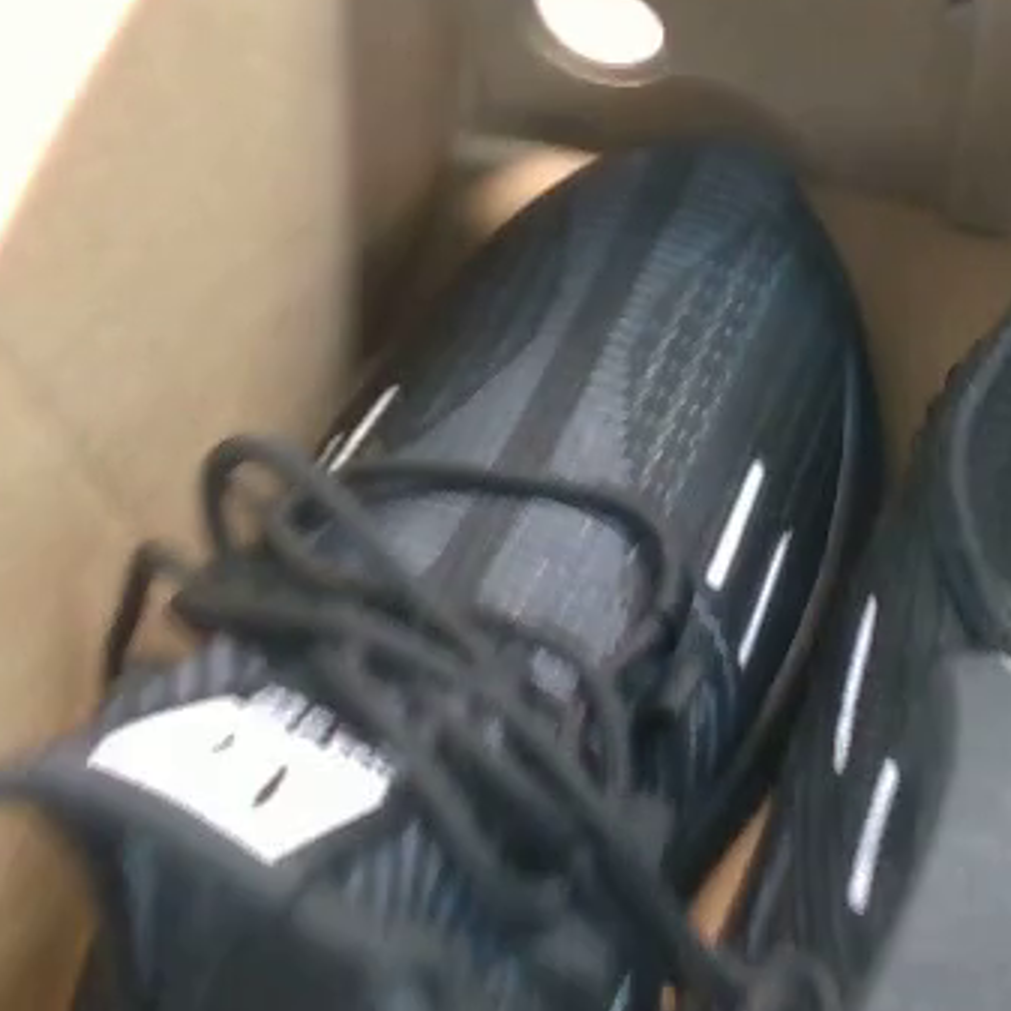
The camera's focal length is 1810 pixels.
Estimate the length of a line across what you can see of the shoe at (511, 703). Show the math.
Actual span: about 9.5 cm
Endpoints: (205, 483), (716, 851)
Apparent span = sqrt((716 - 205)^2 + (851 - 483)^2) = 630 px
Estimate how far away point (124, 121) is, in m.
0.254
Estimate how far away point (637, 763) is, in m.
0.257
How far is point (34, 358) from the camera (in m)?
0.246
